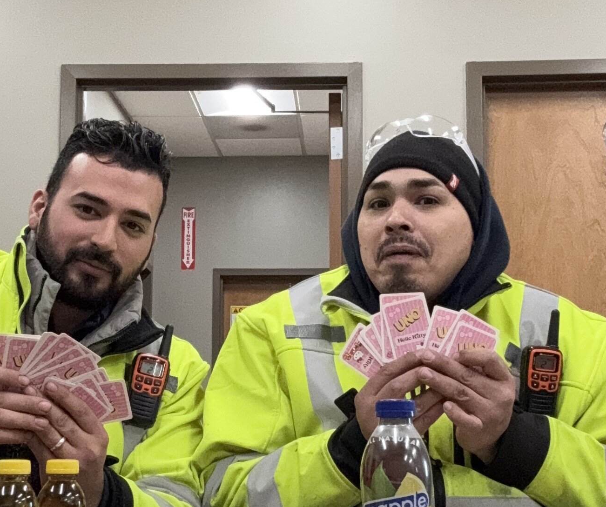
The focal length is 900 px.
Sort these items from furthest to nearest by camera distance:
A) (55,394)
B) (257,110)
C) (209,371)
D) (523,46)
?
(257,110), (523,46), (209,371), (55,394)

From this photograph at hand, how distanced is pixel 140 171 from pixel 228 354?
1.60 feet

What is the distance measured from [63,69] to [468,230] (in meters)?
2.34

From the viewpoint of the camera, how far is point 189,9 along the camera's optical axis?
382 cm

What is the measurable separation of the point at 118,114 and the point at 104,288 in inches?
185

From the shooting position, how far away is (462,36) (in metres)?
3.76

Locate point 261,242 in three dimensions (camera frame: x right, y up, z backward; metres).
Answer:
(-0.34, 0.09, -7.33)

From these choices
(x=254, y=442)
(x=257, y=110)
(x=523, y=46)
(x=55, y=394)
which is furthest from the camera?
(x=257, y=110)

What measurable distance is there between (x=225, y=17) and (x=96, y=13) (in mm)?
531

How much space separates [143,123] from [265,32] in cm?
331

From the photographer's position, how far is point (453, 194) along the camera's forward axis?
199 cm

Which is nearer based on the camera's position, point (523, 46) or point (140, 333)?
point (140, 333)

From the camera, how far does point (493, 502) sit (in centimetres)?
158

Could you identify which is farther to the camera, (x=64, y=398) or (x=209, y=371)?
(x=209, y=371)

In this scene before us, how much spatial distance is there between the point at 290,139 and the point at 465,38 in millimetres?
3429

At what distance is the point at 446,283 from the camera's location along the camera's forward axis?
1.94m

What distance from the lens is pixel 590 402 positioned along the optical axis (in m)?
1.76

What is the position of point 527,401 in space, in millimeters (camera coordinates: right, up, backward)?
(427, -281, -1712)

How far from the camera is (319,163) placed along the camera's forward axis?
7.49 m

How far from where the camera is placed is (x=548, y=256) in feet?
12.1

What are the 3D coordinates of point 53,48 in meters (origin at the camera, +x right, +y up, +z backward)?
(-1.03, 0.84, -3.79)

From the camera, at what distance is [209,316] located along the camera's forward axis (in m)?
7.11
